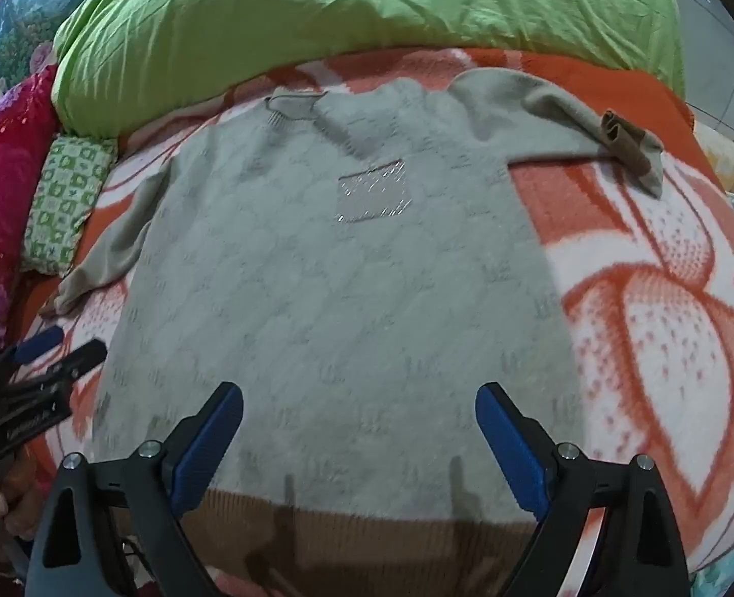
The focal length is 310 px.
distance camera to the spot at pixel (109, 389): 9.5 inches
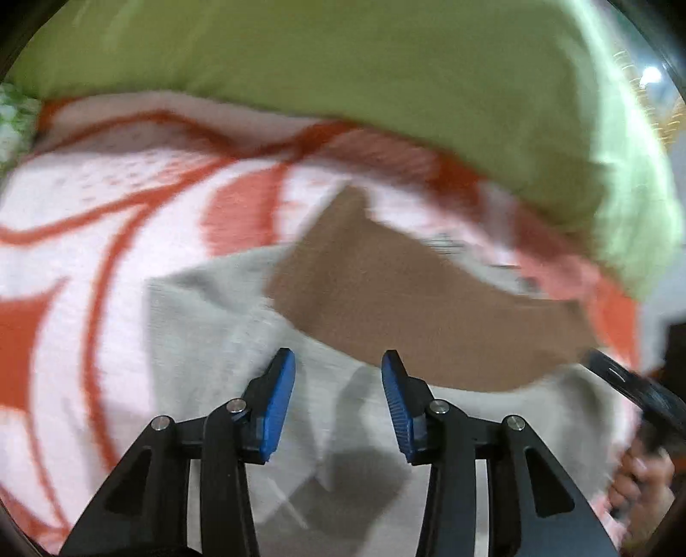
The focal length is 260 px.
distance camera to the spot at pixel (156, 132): 6.7 inches
